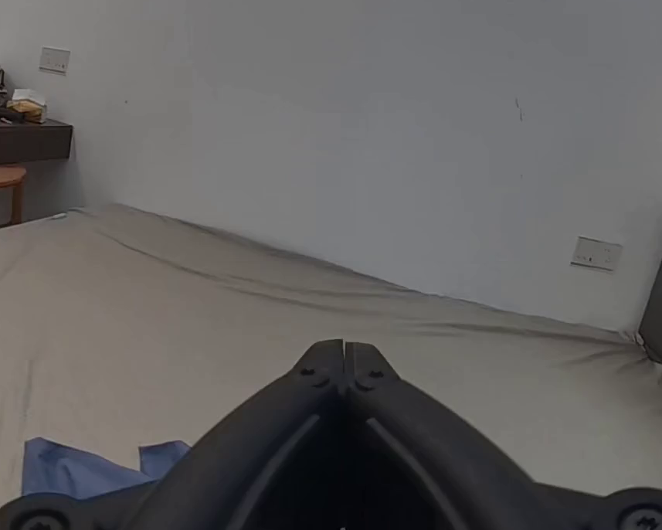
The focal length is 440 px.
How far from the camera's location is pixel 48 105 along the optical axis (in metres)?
1.53

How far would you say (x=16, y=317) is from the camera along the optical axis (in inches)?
28.94

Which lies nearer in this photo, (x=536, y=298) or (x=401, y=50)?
(x=401, y=50)

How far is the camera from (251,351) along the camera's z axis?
90.5 centimetres

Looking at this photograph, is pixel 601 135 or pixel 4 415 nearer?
pixel 4 415

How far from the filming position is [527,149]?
126.2 centimetres

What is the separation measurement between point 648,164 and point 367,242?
999 mm

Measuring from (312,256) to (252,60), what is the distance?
2.263ft

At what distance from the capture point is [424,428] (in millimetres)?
81

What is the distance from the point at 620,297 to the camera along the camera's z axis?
52.78 inches

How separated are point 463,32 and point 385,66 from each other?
0.28 m

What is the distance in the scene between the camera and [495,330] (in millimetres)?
1239

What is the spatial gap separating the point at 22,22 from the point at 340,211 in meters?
1.67

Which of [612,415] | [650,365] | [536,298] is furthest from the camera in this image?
[536,298]

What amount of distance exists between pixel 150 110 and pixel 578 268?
160.8cm

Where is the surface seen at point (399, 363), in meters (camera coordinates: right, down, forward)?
(0.153, 0.227, 0.986)

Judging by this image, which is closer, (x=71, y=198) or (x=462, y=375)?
(x=462, y=375)

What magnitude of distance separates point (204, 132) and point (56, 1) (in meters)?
0.97

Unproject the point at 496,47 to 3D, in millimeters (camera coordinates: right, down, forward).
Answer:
(523, -658, 1185)

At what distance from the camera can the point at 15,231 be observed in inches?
41.86

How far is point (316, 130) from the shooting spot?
1362 millimetres

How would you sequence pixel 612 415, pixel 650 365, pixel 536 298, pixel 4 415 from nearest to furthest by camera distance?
pixel 4 415
pixel 612 415
pixel 650 365
pixel 536 298

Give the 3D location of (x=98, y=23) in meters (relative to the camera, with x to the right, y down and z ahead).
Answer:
(-0.937, -0.898, 1.387)
